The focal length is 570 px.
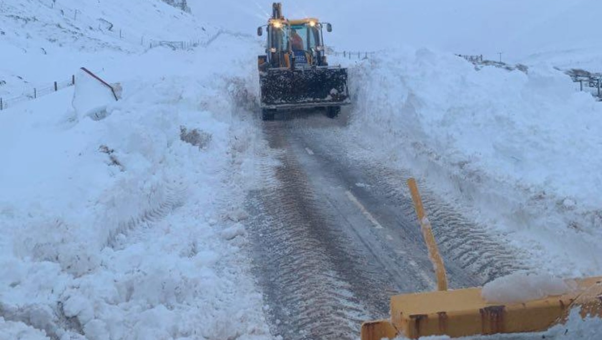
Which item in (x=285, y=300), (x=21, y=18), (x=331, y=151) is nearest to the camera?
(x=285, y=300)

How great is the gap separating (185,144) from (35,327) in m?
6.75

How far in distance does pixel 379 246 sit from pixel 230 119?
8412 millimetres

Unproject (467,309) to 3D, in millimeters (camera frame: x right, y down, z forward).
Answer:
(839, 700, 2861)

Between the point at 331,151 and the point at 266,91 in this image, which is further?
the point at 266,91

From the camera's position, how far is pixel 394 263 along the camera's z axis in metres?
6.31

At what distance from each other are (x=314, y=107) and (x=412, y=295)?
14644 millimetres

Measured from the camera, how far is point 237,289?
5.71 metres

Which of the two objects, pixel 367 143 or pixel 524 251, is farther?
pixel 367 143

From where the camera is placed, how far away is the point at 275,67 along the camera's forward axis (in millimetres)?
17859

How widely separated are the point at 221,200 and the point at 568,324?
6.35m

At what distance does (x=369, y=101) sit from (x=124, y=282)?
35.9ft

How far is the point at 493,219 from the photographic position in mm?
7465

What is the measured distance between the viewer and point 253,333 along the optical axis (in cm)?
487

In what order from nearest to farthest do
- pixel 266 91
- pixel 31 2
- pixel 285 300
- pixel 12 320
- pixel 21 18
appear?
pixel 12 320
pixel 285 300
pixel 266 91
pixel 21 18
pixel 31 2

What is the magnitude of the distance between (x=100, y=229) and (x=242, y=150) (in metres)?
5.74

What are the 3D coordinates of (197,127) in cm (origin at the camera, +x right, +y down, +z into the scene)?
(-212, -87, 1167)

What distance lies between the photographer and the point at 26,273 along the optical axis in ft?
15.7

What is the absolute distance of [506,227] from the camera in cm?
718

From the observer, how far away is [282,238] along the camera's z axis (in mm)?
7125

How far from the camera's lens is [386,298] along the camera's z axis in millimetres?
5477

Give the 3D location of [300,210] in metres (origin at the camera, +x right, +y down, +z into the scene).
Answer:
(-0.01, 0.58, 8.19)
